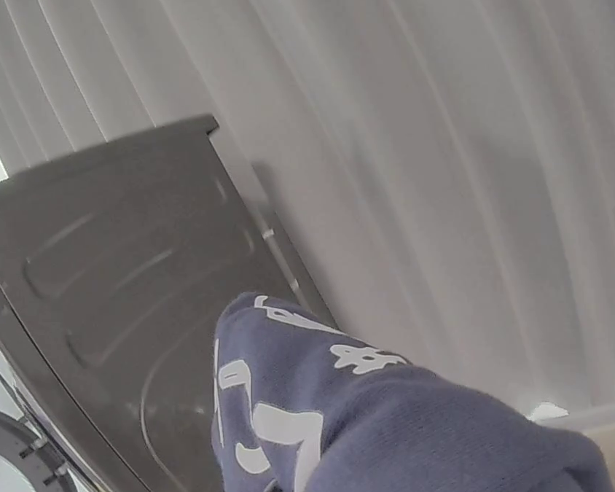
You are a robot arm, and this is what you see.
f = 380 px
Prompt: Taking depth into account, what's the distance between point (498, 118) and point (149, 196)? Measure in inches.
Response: That's roughly 19.4 in.

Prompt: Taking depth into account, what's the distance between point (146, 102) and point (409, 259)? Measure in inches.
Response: That's roughly 24.9 in.

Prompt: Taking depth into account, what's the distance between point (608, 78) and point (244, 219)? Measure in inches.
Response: That's roughly 22.1 in.

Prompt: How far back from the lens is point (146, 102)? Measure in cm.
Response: The depth is 76.3 cm.

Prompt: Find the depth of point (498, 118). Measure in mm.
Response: 503 mm.

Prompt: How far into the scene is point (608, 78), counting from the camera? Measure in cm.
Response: It's 40.6 cm away.

